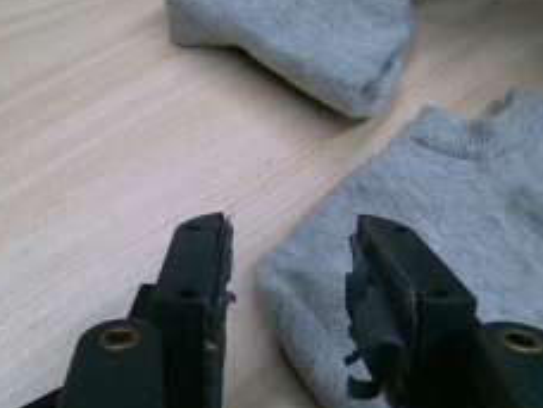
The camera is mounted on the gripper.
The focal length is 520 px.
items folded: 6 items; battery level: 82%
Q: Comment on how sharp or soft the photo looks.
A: The photo looks a little soft and grainy, with limited fine detail.
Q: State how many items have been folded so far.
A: 6 items
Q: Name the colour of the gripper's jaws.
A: The gripper's jaws are black.
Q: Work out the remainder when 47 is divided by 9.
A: The remainder is 2.
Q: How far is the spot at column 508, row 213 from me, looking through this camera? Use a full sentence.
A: The camera is separated from the spot at column 508, row 213 by 17 centimetres.
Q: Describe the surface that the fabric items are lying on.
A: They are lying on a pale surface with a wood-grain pattern.
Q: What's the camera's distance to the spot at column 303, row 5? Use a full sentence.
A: The camera sees the spot at column 303, row 5 at a depth of 19 centimetres.
